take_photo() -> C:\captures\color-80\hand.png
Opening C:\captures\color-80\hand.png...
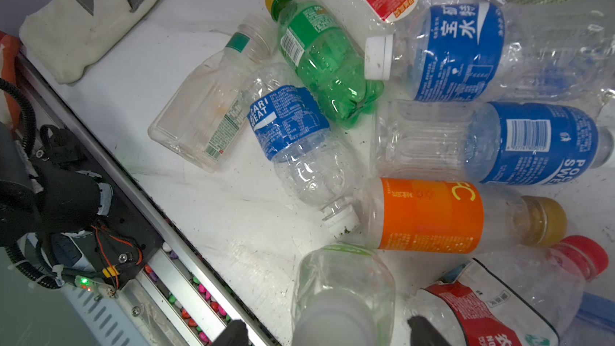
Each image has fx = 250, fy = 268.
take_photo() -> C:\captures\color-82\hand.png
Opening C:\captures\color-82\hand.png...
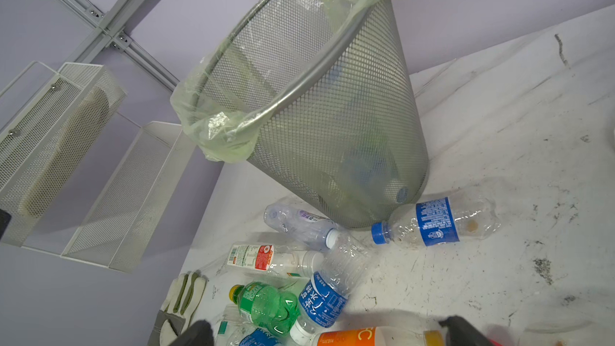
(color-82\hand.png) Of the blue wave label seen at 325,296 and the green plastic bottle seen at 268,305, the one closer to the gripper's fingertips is the blue wave label.
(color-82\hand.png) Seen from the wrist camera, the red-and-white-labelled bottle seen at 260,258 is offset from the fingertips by 113 mm to the left.
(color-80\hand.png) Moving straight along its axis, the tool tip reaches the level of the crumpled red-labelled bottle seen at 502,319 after 61 mm.
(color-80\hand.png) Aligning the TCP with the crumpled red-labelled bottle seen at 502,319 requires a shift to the right.
